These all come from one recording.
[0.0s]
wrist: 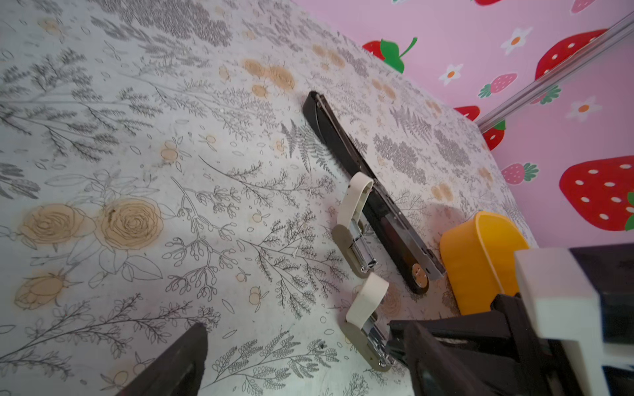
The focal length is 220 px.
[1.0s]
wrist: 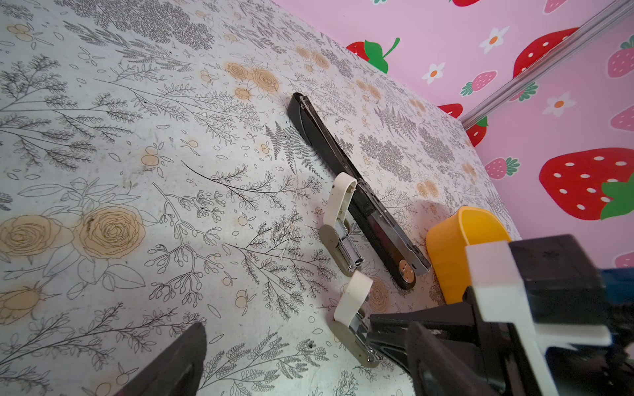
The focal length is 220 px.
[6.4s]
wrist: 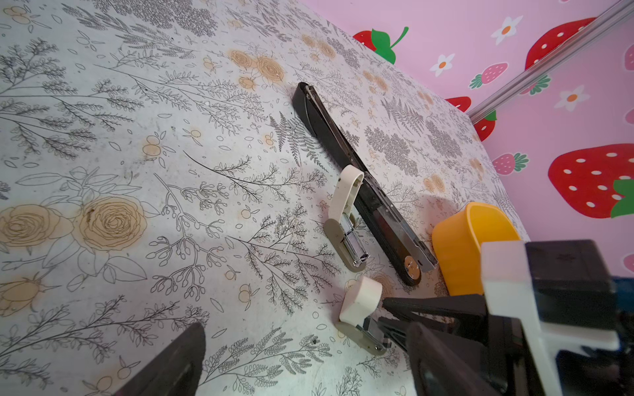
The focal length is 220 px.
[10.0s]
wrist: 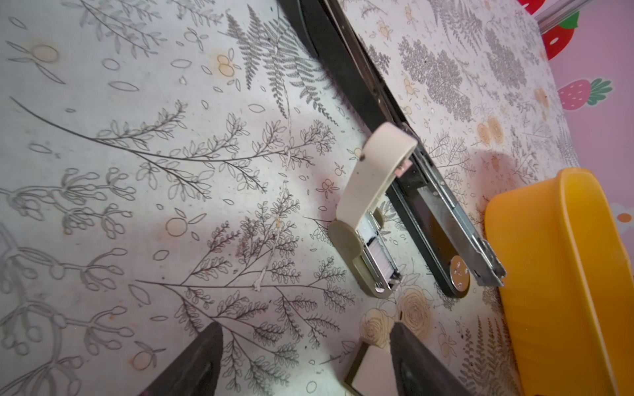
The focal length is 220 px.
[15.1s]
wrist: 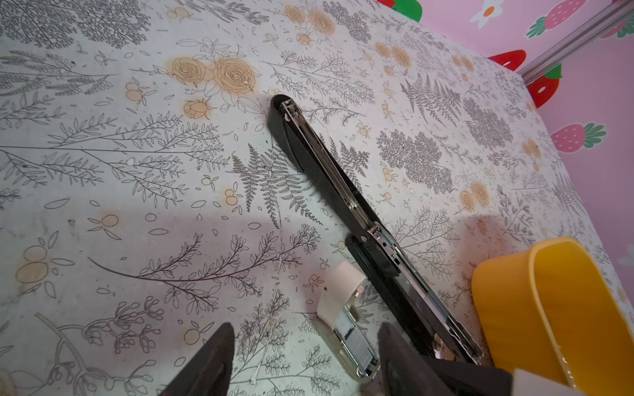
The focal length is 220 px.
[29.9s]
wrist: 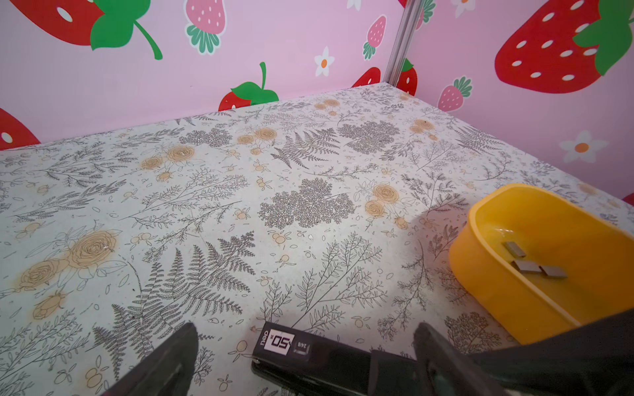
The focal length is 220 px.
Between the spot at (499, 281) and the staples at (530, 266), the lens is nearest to the spot at (499, 281).
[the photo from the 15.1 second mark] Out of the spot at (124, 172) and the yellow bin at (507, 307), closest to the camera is the spot at (124, 172).
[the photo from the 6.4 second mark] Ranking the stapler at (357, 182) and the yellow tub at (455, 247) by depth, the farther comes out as the yellow tub.
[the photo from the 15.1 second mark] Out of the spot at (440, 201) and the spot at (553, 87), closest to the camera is the spot at (440, 201).
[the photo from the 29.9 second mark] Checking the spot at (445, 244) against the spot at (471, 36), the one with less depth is the spot at (445, 244).
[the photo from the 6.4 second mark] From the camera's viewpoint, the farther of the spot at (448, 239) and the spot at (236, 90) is the spot at (448, 239).
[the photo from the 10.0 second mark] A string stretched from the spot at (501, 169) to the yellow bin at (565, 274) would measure 157 mm.
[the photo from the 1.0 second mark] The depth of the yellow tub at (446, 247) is 321 mm.
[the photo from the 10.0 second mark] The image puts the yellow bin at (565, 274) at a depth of 182 mm.
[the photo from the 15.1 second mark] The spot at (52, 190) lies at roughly 141 mm from the camera.
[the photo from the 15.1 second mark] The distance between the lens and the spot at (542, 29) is 520 mm.
